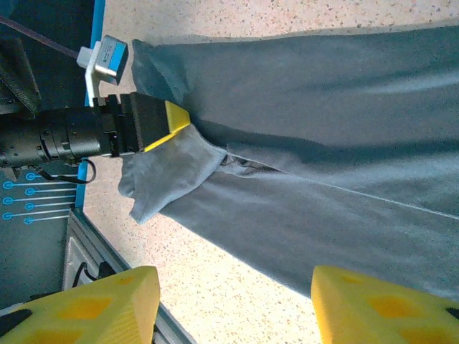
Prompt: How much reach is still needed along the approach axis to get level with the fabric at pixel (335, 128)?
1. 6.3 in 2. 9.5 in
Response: 1

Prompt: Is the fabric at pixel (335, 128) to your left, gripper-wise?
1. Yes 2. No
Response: 2

